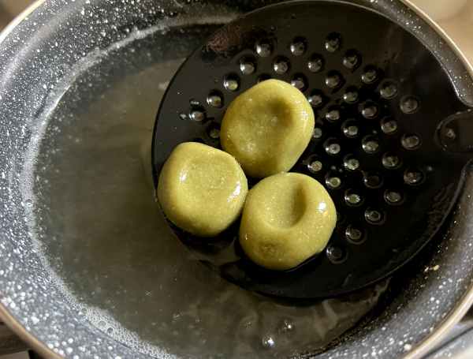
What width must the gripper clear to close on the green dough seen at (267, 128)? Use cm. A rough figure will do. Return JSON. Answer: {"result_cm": 4}
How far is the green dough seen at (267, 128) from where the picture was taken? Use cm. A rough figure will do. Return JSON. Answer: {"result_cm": 30}
